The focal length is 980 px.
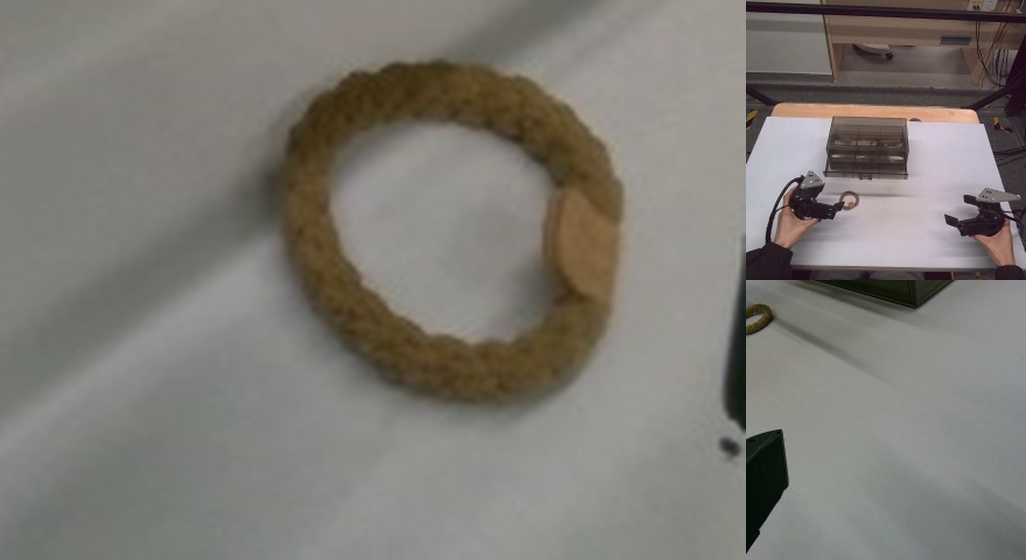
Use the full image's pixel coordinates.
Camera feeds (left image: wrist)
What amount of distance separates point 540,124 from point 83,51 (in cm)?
7.7

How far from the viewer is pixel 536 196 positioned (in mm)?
165

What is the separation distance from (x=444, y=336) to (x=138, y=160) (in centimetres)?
5.6

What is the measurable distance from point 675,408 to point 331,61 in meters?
0.08

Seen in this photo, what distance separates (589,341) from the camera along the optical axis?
0.15 meters

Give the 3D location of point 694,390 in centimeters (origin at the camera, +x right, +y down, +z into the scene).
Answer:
(4.7, 1.6, 15.5)

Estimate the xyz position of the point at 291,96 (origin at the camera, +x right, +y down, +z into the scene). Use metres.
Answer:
(-0.014, -0.031, 0.164)

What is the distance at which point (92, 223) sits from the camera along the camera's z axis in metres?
0.15

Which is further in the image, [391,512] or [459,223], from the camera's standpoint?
[459,223]

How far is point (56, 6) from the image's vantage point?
6.40 inches

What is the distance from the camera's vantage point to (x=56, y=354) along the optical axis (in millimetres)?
138

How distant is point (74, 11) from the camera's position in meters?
0.16

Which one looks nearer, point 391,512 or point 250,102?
point 391,512

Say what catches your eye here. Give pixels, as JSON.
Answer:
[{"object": "hair tie", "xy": [454, 232]}]

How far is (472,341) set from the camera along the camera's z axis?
0.498ft

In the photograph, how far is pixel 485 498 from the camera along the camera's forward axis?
0.467 ft

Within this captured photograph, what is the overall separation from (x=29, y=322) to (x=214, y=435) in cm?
3.2
